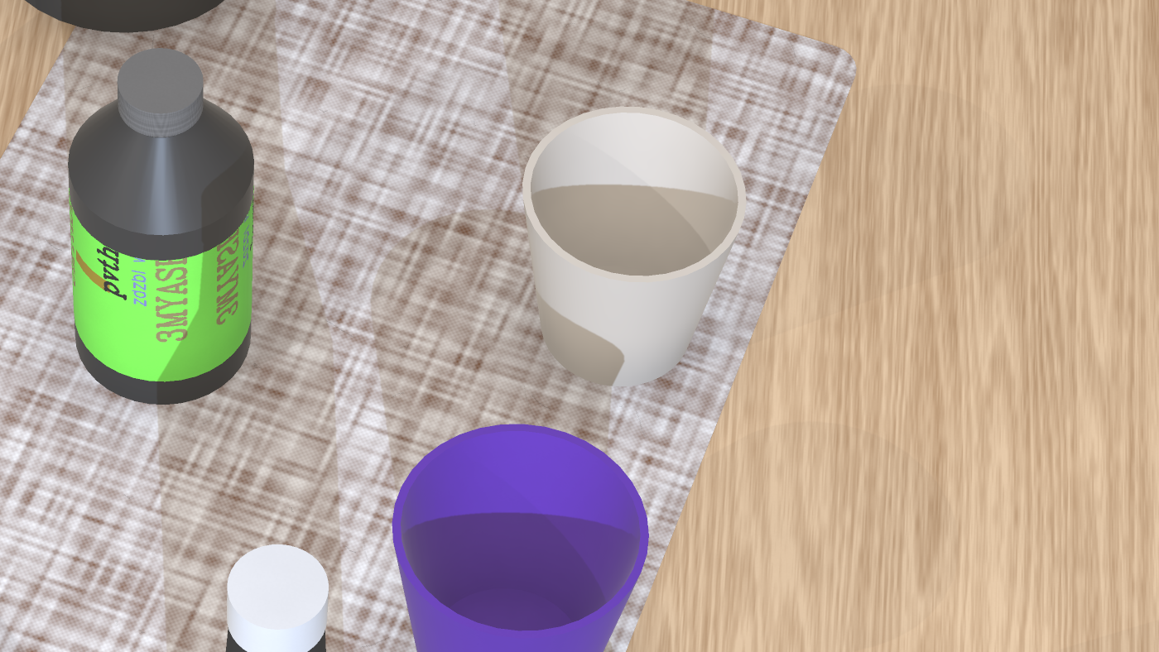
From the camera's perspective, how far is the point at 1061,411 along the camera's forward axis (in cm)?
153.5

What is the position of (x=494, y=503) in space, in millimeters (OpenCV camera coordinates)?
(-30, 63, 1429)

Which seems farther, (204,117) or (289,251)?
(289,251)

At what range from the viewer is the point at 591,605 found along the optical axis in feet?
4.719

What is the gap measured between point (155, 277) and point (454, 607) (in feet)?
0.530

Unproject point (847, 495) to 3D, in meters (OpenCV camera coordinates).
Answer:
(0.100, 0.064, 1.504)

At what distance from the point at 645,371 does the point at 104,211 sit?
223 millimetres

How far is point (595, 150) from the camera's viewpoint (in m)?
1.509

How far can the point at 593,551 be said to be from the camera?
4.680 feet

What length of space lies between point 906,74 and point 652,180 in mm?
159

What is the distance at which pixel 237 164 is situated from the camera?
1.433 m

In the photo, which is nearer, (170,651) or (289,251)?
(170,651)

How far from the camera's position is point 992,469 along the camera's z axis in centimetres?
151.6

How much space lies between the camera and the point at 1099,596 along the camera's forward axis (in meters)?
1.485

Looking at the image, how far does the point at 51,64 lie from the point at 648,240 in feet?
0.834

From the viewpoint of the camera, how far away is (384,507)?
1484 mm

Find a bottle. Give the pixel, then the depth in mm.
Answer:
(161, 235), 1421 mm
